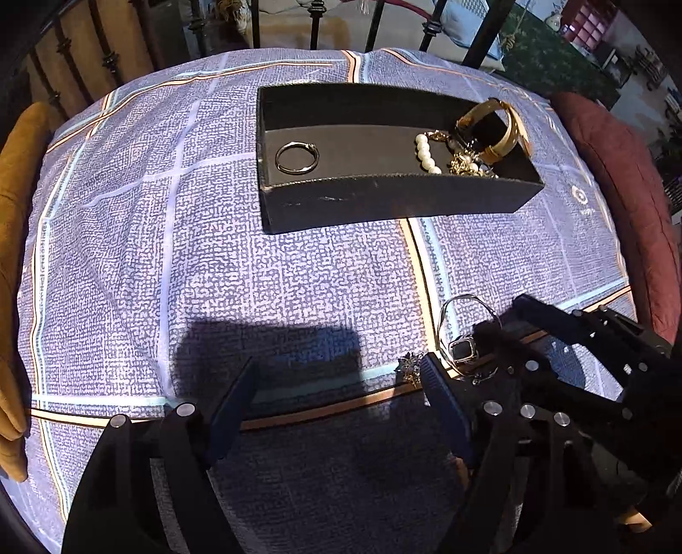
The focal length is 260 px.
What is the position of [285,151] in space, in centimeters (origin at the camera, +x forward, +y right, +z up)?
(16.4, -3.9, 9.5)

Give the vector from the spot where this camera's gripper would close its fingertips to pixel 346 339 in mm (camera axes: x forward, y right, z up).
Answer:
(4, 3, 7)

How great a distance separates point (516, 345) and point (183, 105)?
31.7 centimetres

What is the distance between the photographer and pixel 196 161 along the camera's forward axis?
0.151 m

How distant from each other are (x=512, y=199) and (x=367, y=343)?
152mm

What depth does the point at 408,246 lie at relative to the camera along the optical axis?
0.157m

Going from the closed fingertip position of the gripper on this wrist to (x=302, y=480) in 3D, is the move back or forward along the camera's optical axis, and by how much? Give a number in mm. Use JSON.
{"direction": "back", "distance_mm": 26}

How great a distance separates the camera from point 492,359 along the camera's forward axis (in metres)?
0.141

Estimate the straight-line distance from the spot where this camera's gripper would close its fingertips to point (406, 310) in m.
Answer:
0.046

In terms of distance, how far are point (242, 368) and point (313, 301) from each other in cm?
5.3

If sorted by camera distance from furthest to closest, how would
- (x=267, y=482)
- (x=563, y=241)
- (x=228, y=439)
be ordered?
1. (x=563, y=241)
2. (x=267, y=482)
3. (x=228, y=439)

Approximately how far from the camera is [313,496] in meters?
0.102

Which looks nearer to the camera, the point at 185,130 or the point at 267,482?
the point at 267,482

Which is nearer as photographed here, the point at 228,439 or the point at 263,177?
the point at 228,439

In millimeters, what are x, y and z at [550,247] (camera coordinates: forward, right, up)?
(175, 186, 35)

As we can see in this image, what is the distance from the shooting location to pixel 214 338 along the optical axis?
12.2 centimetres

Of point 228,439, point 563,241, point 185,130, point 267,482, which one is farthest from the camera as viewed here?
point 563,241

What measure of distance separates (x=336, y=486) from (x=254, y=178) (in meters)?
0.188

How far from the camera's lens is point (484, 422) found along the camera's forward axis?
66mm

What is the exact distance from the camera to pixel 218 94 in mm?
172

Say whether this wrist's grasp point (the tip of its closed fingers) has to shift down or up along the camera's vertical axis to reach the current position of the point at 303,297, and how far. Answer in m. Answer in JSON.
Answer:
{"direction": "up", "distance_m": 0.029}

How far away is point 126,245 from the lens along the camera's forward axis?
12.5 centimetres

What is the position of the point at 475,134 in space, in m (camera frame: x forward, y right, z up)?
(0.195, 0.130, 0.146)

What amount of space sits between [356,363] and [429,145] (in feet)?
0.584

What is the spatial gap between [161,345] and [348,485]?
123 mm

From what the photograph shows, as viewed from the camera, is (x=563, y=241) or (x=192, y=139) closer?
(x=192, y=139)

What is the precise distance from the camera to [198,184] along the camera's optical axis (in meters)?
0.145
